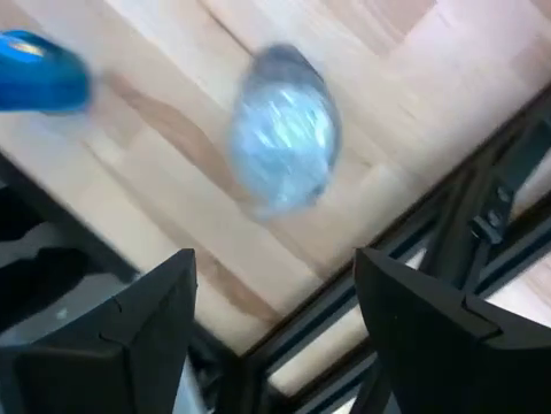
How much distance separates the camera from the spot at 264,193 in inches? Answer: 10.3
For this image, determine the depth of the spot at 482,83. I need it in inches. Answer: 9.2
Tell me the distance from the viewpoint to the spot at 386,91. I need it in inches. Answer: 9.4
the depth at the spot at 426,330 in inches? Answer: 2.9
Measure the spot at 225,113 to the spot at 482,83, straight line. I need it in inches. Answer: 6.3
The spot at 225,113 and the spot at 20,48: which one is nearer to the camera? Answer: spot at 20,48
The spot at 313,102 is how far from the camera in inches? Answer: 9.0
